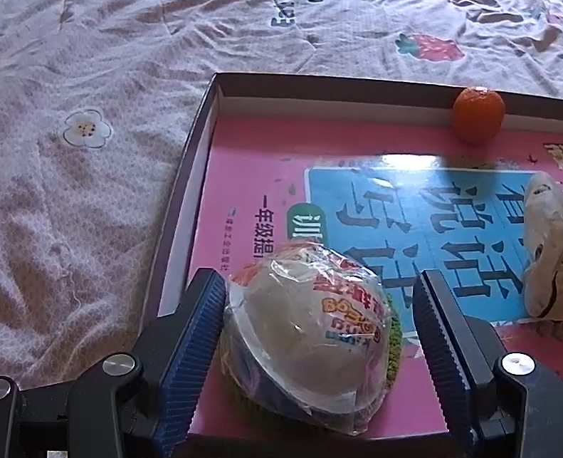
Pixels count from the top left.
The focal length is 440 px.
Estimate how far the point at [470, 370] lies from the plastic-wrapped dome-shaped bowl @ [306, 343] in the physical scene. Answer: 4.2cm
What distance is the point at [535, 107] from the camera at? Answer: 28.3cm
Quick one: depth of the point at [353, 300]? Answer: 11.5cm
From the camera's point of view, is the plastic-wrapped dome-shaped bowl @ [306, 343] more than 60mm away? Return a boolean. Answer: true
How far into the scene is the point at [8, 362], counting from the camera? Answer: 16.4cm
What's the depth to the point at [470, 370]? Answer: 7.7cm
